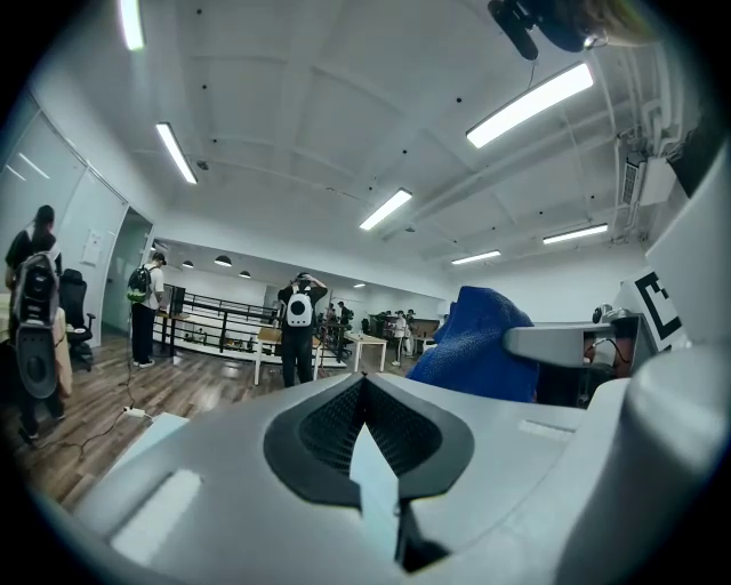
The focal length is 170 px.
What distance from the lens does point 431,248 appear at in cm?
457.3

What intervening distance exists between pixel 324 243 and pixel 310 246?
339 millimetres

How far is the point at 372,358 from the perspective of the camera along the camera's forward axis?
16.147 feet

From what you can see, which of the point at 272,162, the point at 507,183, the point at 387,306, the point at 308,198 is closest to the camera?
the point at 507,183

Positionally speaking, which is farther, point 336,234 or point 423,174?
point 336,234

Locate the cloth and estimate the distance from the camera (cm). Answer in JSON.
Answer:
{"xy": [481, 343], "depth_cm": 15.1}

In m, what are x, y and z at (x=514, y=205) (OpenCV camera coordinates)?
(2.668, -1.469, 2.269)

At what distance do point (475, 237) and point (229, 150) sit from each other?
16.977 feet

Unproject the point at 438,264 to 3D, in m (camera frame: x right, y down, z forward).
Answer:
(2.465, -0.788, 5.348)

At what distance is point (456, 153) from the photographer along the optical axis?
71.73 inches

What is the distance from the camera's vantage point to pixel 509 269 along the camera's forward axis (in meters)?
3.75

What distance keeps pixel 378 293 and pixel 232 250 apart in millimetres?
5056

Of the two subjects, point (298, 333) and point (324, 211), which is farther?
point (324, 211)

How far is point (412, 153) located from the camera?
6.650 feet

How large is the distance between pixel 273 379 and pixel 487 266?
5.74 metres

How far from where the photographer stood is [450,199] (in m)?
2.55

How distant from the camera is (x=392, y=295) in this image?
6.35m

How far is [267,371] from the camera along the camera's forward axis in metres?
2.56
